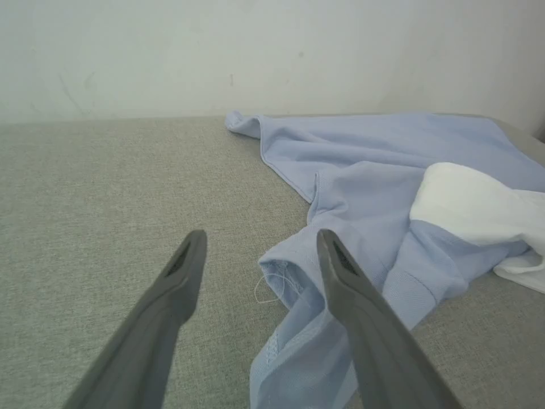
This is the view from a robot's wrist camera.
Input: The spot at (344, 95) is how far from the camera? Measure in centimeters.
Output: about 58.0 centimeters
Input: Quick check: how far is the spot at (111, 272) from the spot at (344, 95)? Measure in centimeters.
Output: about 54.6 centimeters
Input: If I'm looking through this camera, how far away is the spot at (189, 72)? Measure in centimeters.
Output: about 46.0 centimeters
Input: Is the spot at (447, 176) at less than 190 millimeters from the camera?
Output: no
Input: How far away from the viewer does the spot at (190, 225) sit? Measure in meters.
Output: about 0.216 meters
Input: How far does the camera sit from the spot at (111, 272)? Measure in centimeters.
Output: about 18.1 centimeters
